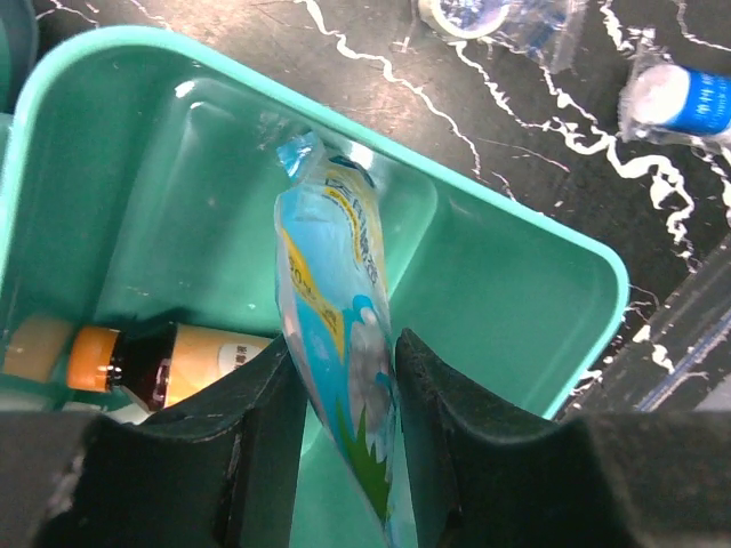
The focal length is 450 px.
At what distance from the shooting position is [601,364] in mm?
329

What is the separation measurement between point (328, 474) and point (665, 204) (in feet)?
0.88

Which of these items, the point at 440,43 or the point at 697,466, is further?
the point at 440,43

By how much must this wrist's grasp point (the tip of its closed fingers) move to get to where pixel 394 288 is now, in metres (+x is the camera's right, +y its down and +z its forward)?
(0.023, -0.012, 0.106)

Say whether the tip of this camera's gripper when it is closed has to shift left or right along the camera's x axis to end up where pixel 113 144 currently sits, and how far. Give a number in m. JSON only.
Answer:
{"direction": "left", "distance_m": 0.078}

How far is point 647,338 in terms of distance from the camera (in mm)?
330

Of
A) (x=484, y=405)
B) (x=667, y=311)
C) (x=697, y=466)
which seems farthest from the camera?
(x=667, y=311)

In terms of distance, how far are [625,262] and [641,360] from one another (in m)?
0.10

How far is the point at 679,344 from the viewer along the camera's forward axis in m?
0.34

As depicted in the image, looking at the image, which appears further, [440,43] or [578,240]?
[440,43]

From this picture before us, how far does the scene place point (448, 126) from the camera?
225 mm

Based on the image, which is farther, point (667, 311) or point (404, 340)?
point (667, 311)

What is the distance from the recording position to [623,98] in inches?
9.09

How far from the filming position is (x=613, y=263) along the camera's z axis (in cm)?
12.3

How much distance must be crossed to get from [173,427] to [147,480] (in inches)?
0.93

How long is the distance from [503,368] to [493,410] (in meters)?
0.10

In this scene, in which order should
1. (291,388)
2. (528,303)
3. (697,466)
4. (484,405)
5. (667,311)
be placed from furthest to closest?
(667,311) → (528,303) → (291,388) → (484,405) → (697,466)

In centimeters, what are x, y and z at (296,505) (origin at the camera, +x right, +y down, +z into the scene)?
(-3.6, 13.5, 26.3)

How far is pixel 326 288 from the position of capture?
0.11 meters

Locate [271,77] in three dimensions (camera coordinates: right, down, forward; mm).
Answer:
(-38, -88, 196)

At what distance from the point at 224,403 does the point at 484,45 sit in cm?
20.6

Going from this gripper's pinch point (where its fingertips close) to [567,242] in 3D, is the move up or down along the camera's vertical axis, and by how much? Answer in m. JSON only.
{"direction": "up", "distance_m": 0.028}

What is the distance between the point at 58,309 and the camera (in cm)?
15.1

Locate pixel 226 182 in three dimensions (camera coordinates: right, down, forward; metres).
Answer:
(-0.061, -0.044, 0.209)

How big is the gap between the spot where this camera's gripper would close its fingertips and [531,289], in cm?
6.9

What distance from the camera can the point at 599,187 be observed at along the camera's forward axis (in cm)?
26.2

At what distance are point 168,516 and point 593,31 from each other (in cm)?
26.8
